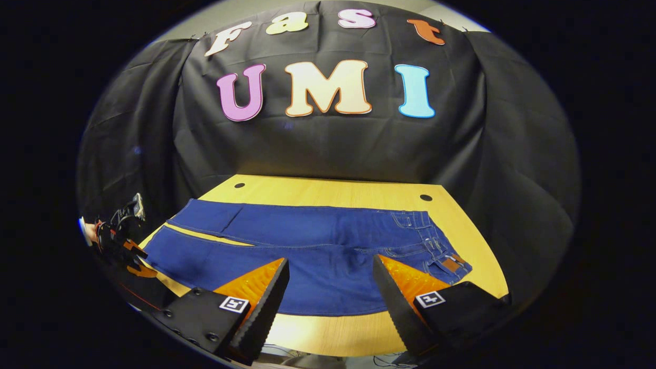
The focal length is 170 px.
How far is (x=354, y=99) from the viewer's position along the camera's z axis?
1.775ft

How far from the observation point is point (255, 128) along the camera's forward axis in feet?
2.041

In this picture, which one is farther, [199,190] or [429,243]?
[199,190]

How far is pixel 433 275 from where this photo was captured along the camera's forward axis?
0.261m

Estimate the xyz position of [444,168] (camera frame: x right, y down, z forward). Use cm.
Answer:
(49.5, -8.0, 59.1)

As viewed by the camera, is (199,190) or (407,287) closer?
(407,287)

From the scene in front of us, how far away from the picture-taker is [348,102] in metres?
0.549

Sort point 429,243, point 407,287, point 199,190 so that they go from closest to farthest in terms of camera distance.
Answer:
1. point 407,287
2. point 429,243
3. point 199,190

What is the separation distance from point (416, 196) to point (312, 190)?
0.380 meters

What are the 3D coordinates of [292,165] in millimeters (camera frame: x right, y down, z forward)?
(-149, -88, 684)

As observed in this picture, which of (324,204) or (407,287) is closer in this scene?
(407,287)

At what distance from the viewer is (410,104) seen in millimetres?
513

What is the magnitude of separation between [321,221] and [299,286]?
221 millimetres

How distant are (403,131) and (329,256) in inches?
21.21

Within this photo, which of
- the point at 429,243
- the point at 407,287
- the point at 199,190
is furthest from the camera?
the point at 199,190

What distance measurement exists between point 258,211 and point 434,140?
27.78 inches

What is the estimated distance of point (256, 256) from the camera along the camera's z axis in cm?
33.7

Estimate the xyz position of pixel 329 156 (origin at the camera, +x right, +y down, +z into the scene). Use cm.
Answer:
(0.4, -12.4, 64.6)

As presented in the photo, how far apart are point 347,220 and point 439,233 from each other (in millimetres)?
270

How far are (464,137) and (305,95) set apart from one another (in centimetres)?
68.4

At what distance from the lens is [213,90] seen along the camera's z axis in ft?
1.764

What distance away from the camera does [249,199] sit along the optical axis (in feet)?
1.838

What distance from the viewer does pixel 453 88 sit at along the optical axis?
44.4 cm
